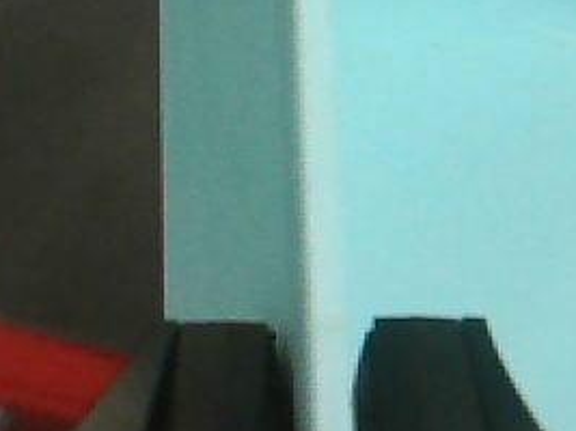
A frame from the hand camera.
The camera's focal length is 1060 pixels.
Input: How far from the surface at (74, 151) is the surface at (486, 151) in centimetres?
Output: 47.2 cm
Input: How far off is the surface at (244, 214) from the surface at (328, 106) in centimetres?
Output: 3.0 cm
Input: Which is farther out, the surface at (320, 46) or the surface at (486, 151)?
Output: the surface at (486, 151)
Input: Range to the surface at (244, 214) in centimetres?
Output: 14.1 cm
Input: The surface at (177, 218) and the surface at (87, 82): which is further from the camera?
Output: the surface at (87, 82)
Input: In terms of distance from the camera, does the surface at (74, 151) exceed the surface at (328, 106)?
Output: yes
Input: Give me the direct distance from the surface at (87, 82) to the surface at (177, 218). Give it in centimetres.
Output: 53.5 cm
